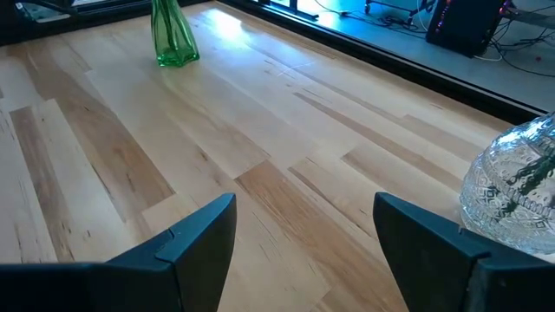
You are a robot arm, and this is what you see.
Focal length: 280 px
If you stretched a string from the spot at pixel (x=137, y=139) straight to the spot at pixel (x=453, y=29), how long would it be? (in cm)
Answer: 286.3
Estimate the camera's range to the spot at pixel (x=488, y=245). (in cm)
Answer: 6.6
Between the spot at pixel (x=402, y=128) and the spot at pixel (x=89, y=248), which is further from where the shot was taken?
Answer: spot at pixel (x=402, y=128)
